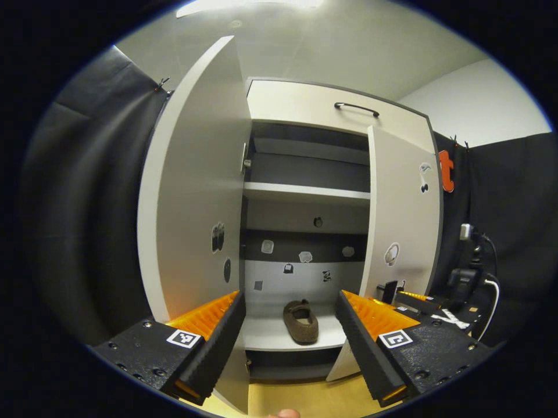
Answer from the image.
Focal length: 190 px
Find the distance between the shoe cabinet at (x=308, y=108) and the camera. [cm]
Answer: 34.0
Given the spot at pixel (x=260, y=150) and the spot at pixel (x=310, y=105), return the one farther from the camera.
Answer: spot at pixel (x=260, y=150)
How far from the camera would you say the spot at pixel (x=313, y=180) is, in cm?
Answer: 61.8
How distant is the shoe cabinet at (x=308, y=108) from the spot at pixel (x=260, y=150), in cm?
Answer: 25.7
